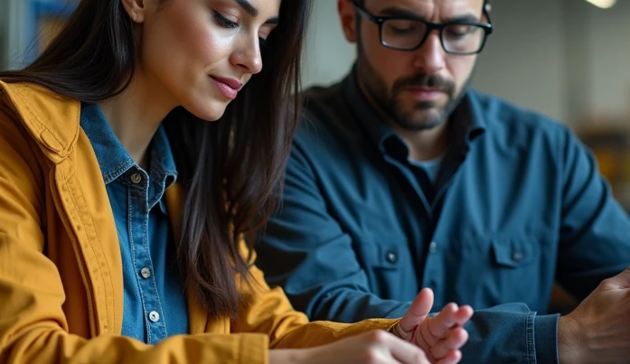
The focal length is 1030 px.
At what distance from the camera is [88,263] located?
123cm

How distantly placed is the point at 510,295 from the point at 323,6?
7812mm

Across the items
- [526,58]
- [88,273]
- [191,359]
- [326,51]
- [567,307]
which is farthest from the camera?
[526,58]

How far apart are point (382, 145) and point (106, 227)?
81 centimetres

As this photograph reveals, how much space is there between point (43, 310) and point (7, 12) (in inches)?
160

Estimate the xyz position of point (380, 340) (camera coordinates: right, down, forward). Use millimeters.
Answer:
(66, 161, 1052)

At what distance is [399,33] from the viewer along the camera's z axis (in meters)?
1.95

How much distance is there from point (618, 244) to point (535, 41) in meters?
11.1

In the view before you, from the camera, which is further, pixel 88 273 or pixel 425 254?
pixel 425 254

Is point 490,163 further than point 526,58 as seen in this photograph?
No

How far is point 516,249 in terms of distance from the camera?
6.40ft

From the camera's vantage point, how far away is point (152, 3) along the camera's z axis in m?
1.46

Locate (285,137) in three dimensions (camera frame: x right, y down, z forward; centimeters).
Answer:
(-5, -7, 168)

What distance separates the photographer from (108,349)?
3.41ft

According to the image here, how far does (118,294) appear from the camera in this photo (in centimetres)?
129

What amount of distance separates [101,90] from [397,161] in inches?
28.5

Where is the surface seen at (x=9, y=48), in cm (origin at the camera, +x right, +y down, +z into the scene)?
(-147, -64, 488)

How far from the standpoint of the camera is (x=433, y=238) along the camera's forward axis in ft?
6.27

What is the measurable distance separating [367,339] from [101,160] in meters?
0.53

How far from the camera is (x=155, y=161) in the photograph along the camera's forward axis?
155 centimetres

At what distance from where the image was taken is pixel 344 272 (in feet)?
5.76

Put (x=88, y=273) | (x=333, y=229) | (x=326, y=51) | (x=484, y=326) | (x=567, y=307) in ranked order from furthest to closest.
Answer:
(x=326, y=51)
(x=567, y=307)
(x=333, y=229)
(x=484, y=326)
(x=88, y=273)

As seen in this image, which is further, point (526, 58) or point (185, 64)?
point (526, 58)
